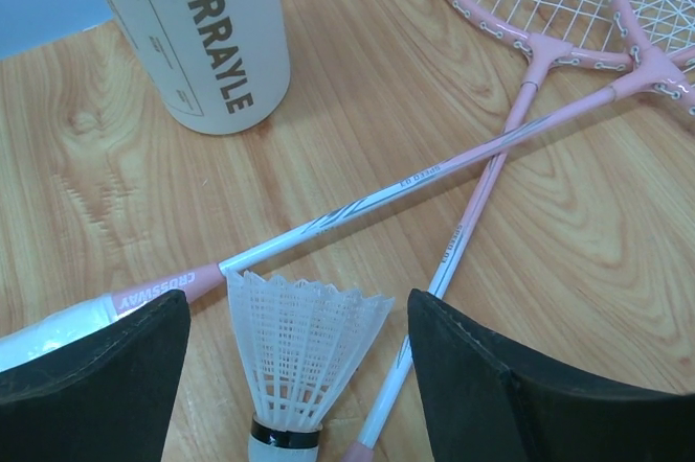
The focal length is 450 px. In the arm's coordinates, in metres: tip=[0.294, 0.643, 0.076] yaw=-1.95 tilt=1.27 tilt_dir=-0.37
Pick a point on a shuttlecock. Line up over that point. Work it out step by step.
Shuttlecock: at (305, 324)
Spot straight below the gripper: (287, 319)
Offset right in the image: about 0.007 m
Offset up in the image: about -0.002 m
Image right, in the arm's axes = (cos(yaw), sin(yaw)) = (cos(-1.95), sin(-1.95)) = (-0.370, -0.929)
Image up, in the arm's axes = (-sin(yaw), cos(yaw)) = (0.929, -0.370)
Move = offset right * image right + offset up * image up = 0.007 * (-0.370, -0.929) + (-0.002) * (0.929, -0.370) = (-0.004, -0.006) m
Target = tip + move = (0.294, 0.643) + (-0.004, -0.006) = (0.290, 0.637) m
Distance to move = sqrt((-0.004)^2 + (-0.006)^2) = 0.007 m
Lined up already (within 0.02 m)? 0.007 < 0.02, so yes
